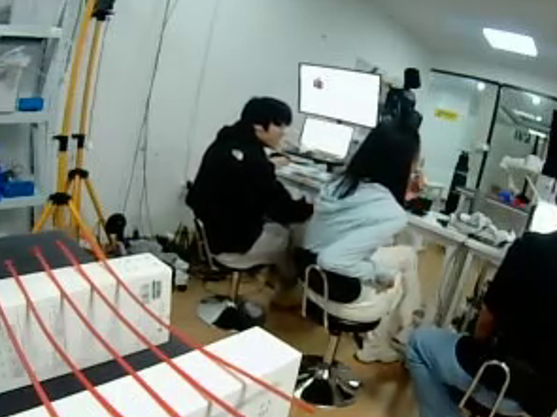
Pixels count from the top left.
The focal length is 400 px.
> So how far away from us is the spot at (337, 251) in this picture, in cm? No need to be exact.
Close to 125 centimeters.
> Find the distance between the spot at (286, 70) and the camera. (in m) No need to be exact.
3.56 meters.
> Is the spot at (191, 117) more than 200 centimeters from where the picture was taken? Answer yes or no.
yes
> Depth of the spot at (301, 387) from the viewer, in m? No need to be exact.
Looks like 1.55 meters.
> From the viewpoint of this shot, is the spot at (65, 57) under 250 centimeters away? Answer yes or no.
yes
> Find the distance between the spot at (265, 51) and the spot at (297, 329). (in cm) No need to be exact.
Best guess: 238 centimeters.
